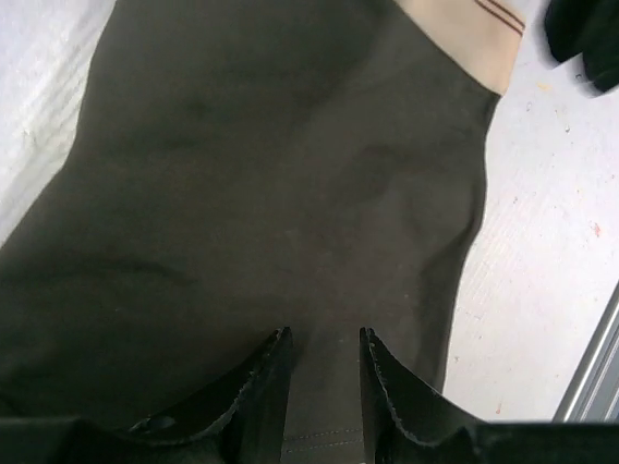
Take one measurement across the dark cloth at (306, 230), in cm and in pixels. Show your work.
True size ≈ 16.8 cm
Edge pixels: (58, 173), (461, 267)
Size in the image = √((461 - 58)² + (267 - 173)²) = 414 px
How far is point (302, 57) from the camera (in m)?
0.155
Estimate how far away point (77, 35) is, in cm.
12.5
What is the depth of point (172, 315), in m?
0.144
